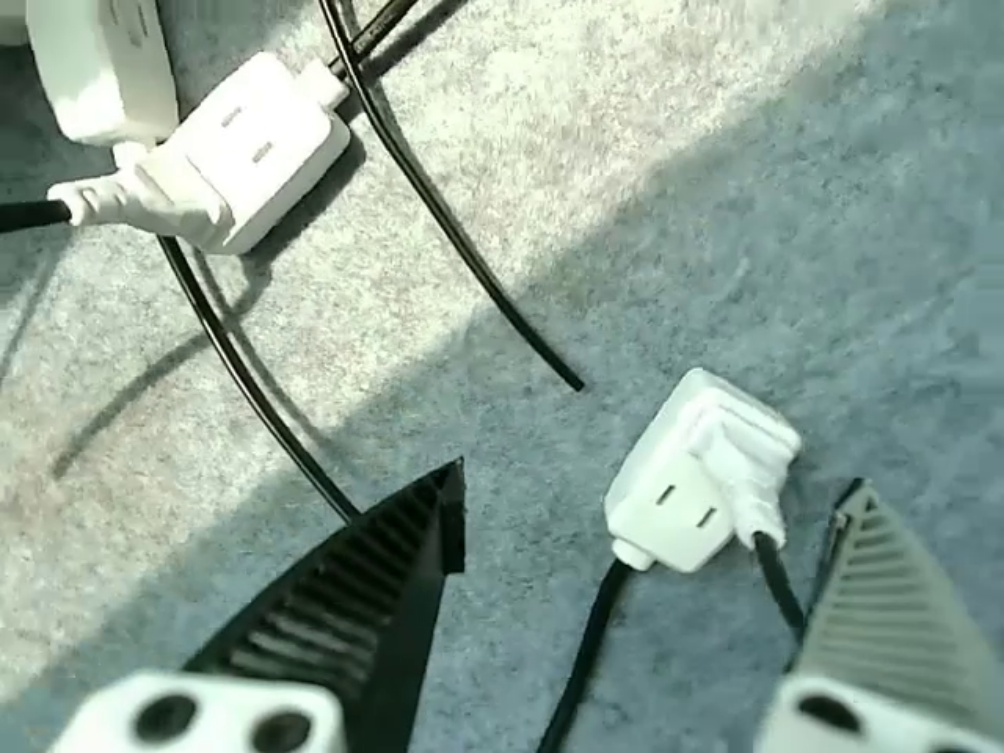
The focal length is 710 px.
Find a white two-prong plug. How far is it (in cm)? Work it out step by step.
Position in the image: (702, 477)
Edge pixels: (666, 565), (762, 403)
Span in the image = √((762 - 666)² + (565 - 403)²) = 188 px
Real span ≈ 5.1 cm
Depth = focal length × real span / span in the image = 710 × 5.1 / 188 = 19.3 cm
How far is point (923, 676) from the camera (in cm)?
7.7
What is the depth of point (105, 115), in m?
0.182
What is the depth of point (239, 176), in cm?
19.4
